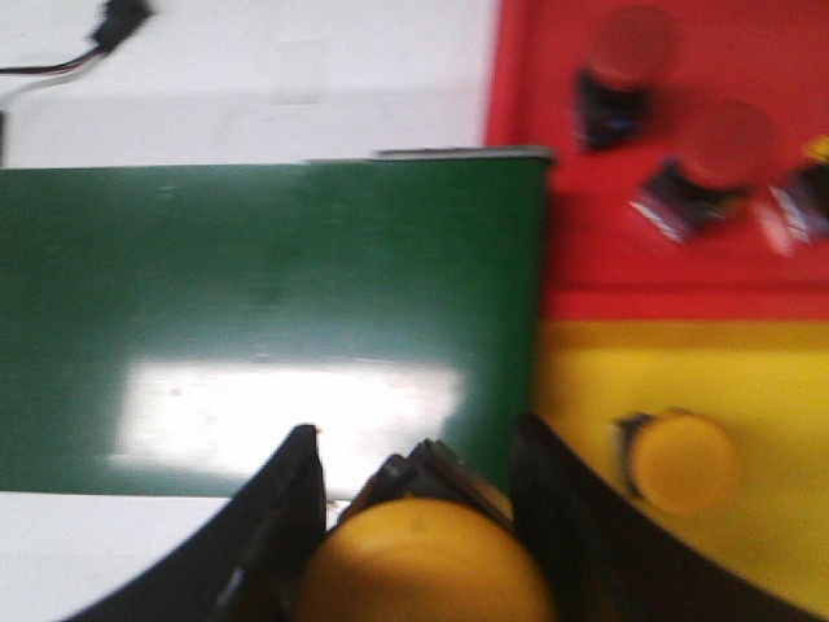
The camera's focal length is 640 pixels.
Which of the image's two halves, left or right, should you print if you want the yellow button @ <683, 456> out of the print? left
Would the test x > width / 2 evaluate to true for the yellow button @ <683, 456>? yes
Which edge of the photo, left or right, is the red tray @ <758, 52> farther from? left
